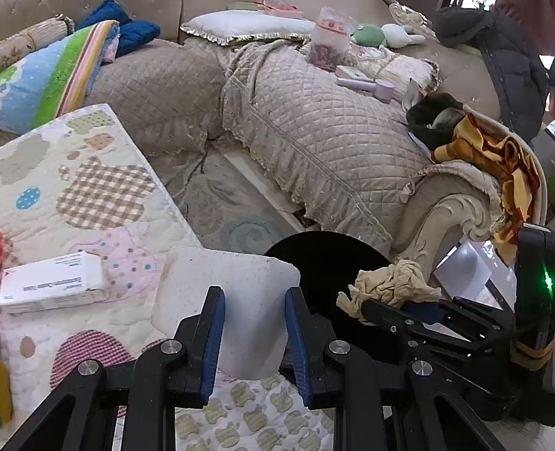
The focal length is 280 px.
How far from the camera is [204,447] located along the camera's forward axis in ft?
0.51

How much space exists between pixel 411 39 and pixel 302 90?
671 mm

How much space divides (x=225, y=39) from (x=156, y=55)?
0.34 meters

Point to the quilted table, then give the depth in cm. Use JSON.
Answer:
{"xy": [87, 187], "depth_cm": 28.3}

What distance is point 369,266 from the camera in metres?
0.34

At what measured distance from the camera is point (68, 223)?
0.811 ft

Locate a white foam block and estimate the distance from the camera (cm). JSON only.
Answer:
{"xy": [226, 291], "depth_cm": 12.3}

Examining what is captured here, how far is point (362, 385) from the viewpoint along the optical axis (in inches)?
2.49

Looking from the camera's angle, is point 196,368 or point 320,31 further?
point 320,31

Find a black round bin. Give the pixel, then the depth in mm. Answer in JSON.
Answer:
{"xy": [329, 251], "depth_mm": 349}

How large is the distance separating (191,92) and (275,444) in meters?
1.09

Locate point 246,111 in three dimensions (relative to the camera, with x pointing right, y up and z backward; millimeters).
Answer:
(-117, 454, -1027)

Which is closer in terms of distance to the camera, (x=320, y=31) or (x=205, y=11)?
(x=320, y=31)

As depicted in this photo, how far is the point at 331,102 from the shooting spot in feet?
2.52

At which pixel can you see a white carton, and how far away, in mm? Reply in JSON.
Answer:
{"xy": [50, 282], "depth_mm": 185}

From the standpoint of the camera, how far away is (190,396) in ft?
0.21

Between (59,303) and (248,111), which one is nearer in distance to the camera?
(59,303)

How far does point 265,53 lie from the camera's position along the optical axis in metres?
0.97

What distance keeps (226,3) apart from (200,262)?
180.2 centimetres

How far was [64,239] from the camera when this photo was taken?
0.23 meters

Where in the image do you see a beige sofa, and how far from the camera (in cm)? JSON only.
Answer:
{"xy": [325, 138], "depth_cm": 76.0}

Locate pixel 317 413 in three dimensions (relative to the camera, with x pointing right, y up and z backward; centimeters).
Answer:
(3.6, -15.6, -19.1)
